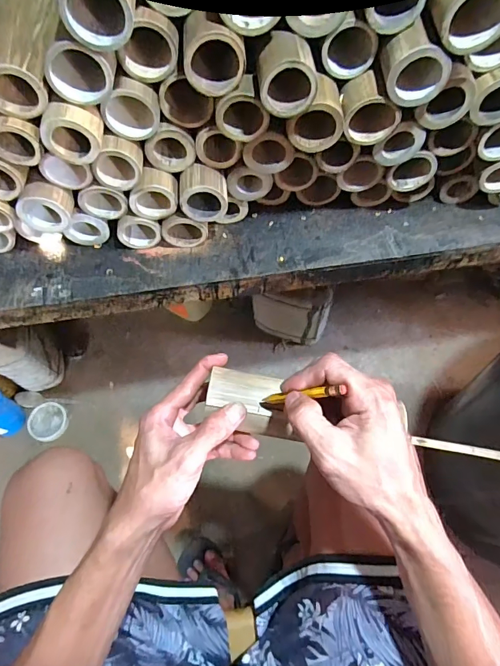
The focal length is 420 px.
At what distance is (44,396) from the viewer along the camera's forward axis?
1.03 meters

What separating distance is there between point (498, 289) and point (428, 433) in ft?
1.40

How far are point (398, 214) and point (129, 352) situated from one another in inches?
29.03

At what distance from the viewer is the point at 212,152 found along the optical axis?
472mm

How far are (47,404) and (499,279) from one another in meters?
1.15

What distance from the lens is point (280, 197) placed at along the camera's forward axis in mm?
566

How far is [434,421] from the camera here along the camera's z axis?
939 millimetres

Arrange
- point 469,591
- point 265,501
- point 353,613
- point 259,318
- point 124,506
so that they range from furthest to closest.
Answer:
point 259,318, point 265,501, point 353,613, point 124,506, point 469,591

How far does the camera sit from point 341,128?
41.7 centimetres

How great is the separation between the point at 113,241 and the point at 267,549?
27.12 inches

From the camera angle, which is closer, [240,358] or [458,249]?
[458,249]

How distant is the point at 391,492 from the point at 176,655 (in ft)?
1.00

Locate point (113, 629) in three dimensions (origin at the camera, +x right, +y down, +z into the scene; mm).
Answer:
(-104, 227, 321)

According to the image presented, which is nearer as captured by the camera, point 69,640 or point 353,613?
point 69,640

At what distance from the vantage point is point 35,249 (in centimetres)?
54.9

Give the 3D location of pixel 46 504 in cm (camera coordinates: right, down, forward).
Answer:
(-22.1, 18.6, 45.8)

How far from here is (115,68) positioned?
1.259 feet

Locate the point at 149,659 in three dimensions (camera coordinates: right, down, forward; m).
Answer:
(-0.096, 0.310, 0.400)

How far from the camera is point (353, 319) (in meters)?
1.05

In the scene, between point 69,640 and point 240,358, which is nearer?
point 69,640

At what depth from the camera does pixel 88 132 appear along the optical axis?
39.5 cm

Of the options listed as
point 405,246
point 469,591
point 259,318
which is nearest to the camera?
point 469,591

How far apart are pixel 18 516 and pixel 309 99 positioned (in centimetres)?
51.7
